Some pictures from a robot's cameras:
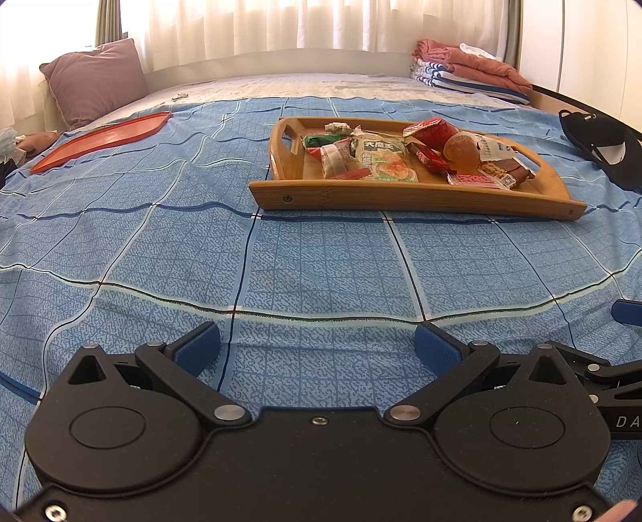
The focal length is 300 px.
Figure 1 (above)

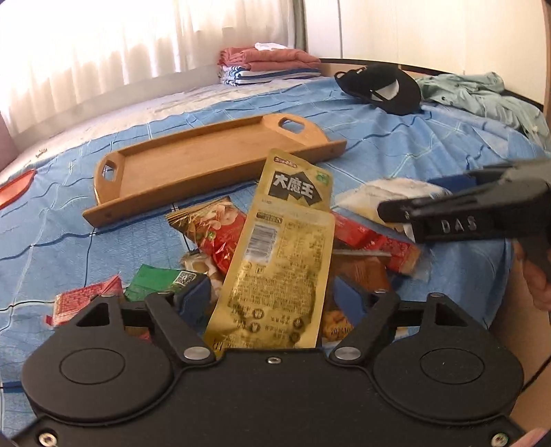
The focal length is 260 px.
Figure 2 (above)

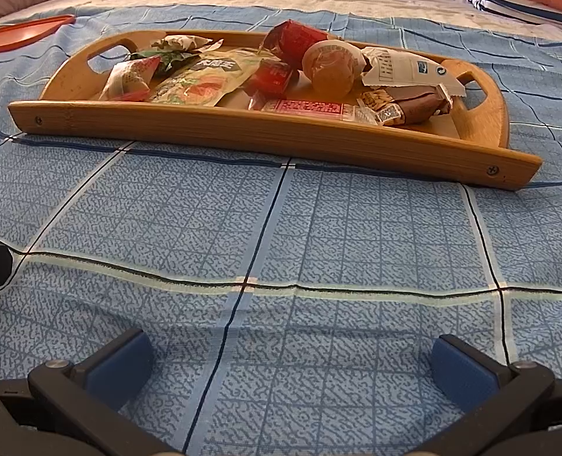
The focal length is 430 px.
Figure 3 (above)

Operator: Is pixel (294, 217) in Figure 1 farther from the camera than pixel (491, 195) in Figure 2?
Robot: yes
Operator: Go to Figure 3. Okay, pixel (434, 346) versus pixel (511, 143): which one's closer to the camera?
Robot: pixel (434, 346)
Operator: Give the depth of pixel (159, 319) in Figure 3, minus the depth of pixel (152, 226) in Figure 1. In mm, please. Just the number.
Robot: -72
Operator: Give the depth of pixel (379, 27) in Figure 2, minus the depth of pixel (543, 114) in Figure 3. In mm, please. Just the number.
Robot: 610
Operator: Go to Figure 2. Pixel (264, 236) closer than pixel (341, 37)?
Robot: yes
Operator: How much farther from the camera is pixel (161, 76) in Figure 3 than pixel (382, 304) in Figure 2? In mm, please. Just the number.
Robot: 267
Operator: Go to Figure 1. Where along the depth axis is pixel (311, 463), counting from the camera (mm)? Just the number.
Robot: 45
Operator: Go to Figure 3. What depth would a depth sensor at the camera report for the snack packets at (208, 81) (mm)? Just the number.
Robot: 337
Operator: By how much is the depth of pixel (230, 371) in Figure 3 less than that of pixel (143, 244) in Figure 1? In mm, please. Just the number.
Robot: 71
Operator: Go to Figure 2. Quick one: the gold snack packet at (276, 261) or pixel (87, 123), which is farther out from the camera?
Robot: pixel (87, 123)
